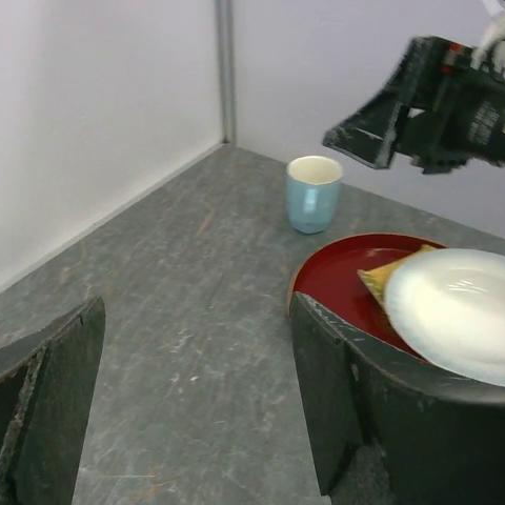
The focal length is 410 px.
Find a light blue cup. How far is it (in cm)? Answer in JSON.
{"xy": [315, 176], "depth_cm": 67.3}
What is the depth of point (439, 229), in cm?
68.4
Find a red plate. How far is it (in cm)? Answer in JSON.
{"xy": [326, 278], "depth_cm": 62.5}
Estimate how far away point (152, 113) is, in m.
0.801
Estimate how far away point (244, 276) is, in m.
0.647
